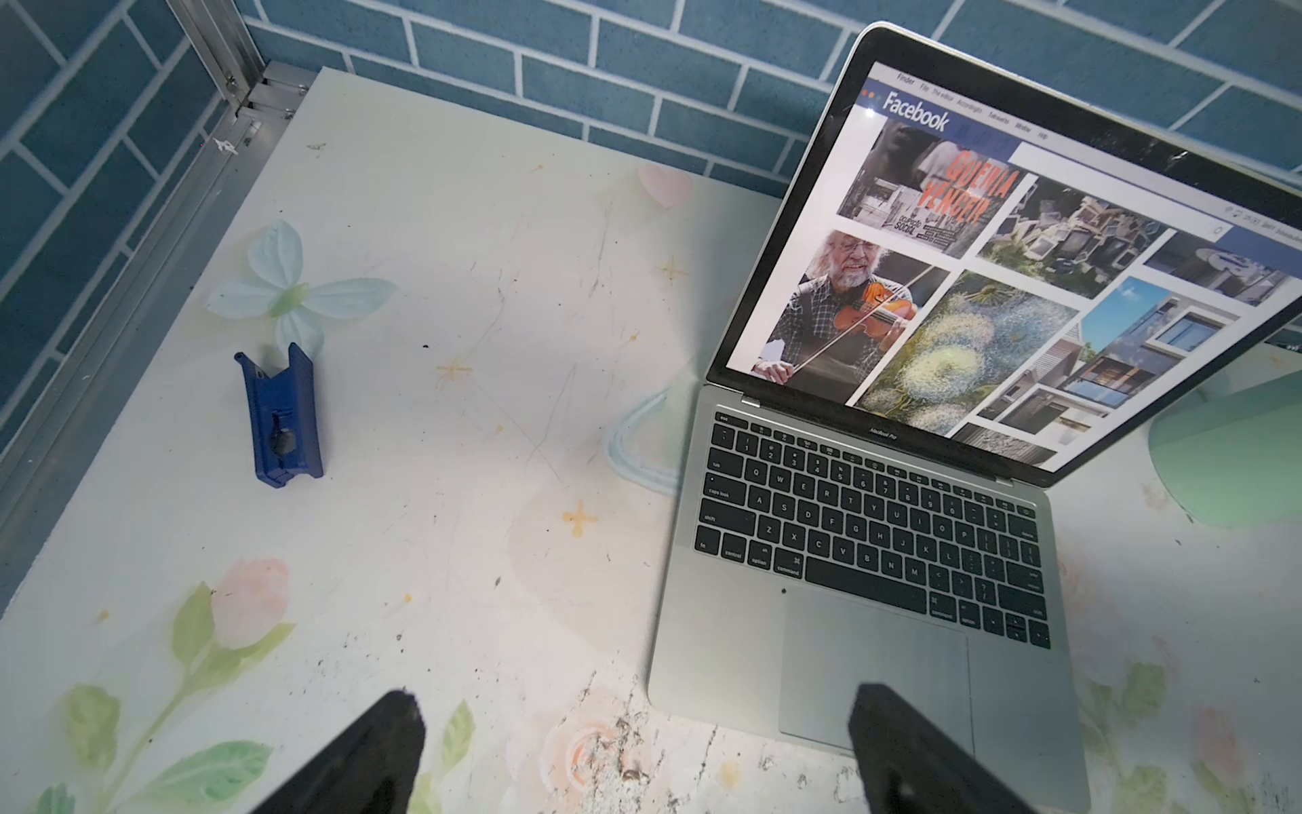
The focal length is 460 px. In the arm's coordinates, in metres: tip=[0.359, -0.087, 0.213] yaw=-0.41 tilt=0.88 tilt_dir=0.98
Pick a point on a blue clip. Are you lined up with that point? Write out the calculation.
Blue clip: at (282, 416)
Spot straight below the gripper: (566, 656)
Offset right in the picture ≈ -0.179 m
Offset up in the picture ≈ 0.127 m
Picture right, in the arm's axes = (cos(yaw), sin(yaw)) = (cos(-0.41), sin(-0.41)) = (0.917, -0.399)
Picture up, in the arm's axes = (-sin(yaw), cos(yaw)) = (0.399, 0.917)
Move = offset right * picture right + offset up * picture up = -0.179 * (0.917, -0.399) + 0.127 * (0.399, 0.917) = (-0.113, 0.188) m
Goal = tip + move = (0.359, -0.087) + (-0.113, 0.188) = (0.246, 0.101) m
Length of the move = sqrt((-0.113)^2 + 0.188^2) = 0.219 m
Lined up (within 0.02 m)? 0.219 >= 0.02, so no
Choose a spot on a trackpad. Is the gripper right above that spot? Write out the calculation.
Trackpad: at (874, 655)
Spot straight below the gripper: (566, 656)
Offset right in the picture ≈ 0.205 m
Offset up in the picture ≈ -0.002 m
Picture right, in the arm's axes = (cos(yaw), sin(yaw)) = (cos(-0.41), sin(-0.41)) = (0.917, -0.399)
Picture up, in the arm's axes = (-sin(yaw), cos(yaw)) = (0.399, 0.917)
Move = offset right * picture right + offset up * picture up = 0.205 * (0.917, -0.399) + (-0.002) * (0.399, 0.917) = (0.187, -0.084) m
Goal = tip + move = (0.359, -0.087) + (0.187, -0.084) = (0.546, -0.171) m
Length of the move = sqrt(0.187^2 + (-0.084)^2) = 0.205 m
Lined up (within 0.02 m)? 0.205 >= 0.02, so no
